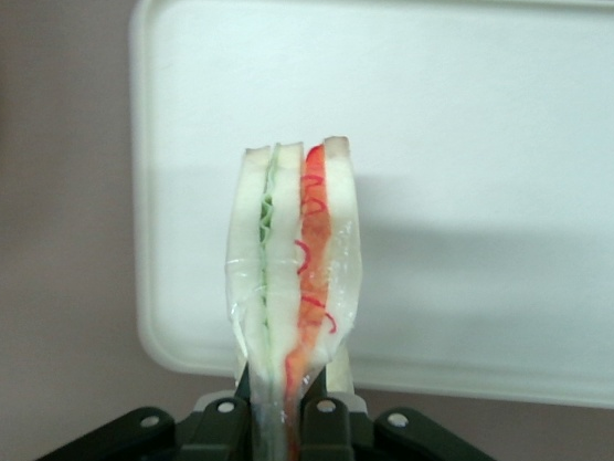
Estimate the true distance between the surface at column 559, row 381 and the sandwich at column 293, row 269. (Unit: cm) Return JSON.
Answer:
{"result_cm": 27.1}
Could you tell me how far apart the surface at column 597, row 239 and the surface at column 445, row 187 really are in cm? Return JSON.
Answer:
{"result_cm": 11.0}
How far off is the sandwich at column 293, row 269 from whoever took this picture in cm? Return JSON.
Answer:
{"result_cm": 13.9}
How far back from the lens is the surface at column 597, row 239 in cm? Return JSON.
Answer:
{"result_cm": 28.1}
Please give distance of the surface at column 559, row 182 from the surface at column 95, row 35. (Unit: cm) Return JSON.
Answer:
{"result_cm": 32.0}
Tell me the distance from the camera to the surface at column 559, row 182. (Unit: cm) Return JSON.
Answer:
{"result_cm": 27.6}
What distance separates the surface at column 95, row 35 from the camera in cm? Return JSON.
Answer:
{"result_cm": 28.5}
Find the depth of the surface at column 559, row 381. (Unit: cm) Return JSON.
Answer:
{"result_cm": 30.5}
